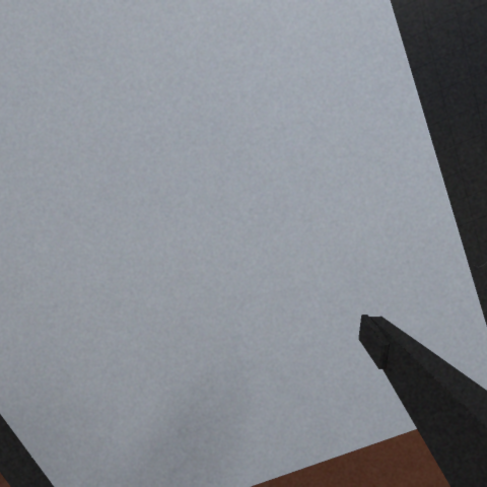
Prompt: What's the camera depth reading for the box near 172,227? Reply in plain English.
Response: The photo places the box near 172,227 at a depth of 7.2 inches.

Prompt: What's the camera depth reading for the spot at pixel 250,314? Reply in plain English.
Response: The photo places the spot at pixel 250,314 at a depth of 7.7 inches.

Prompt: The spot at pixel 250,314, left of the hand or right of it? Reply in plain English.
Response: The spot at pixel 250,314 lies to the gripper's right.

